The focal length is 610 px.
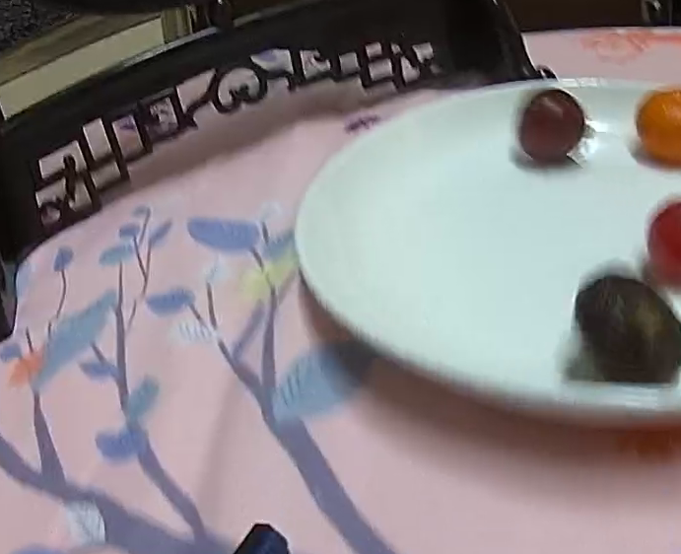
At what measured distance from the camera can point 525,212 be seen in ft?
0.892

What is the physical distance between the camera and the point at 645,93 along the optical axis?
1.016ft

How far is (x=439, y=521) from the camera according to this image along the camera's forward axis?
0.524 feet

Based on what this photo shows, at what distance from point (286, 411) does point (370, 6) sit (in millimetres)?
294

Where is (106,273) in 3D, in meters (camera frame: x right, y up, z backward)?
(-0.131, 0.006, -0.322)

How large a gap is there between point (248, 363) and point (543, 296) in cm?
11.6

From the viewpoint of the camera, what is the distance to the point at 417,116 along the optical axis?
32.1cm

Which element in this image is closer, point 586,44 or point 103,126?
point 103,126

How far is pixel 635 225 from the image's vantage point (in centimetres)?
24.7

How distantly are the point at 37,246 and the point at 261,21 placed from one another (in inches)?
8.07

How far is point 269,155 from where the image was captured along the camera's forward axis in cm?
39.3

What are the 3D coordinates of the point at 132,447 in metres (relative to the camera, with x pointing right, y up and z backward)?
(-0.081, -0.060, -0.214)

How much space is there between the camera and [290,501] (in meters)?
0.178

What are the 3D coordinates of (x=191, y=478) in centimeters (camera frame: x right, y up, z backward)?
(-5.3, -6.6, -19.5)

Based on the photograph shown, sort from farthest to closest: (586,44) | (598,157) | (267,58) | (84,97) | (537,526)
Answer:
(586,44) > (267,58) > (84,97) > (598,157) > (537,526)

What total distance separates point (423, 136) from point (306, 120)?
135 mm

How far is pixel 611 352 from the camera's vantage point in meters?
0.162

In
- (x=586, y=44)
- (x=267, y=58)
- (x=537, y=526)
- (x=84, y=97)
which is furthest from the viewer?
(x=586, y=44)

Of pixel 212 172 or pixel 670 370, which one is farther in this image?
pixel 212 172

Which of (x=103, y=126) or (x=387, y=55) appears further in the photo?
(x=387, y=55)

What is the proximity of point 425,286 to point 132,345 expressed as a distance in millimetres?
134

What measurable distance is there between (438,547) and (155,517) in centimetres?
9.6

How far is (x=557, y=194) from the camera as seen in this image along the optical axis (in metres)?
0.279
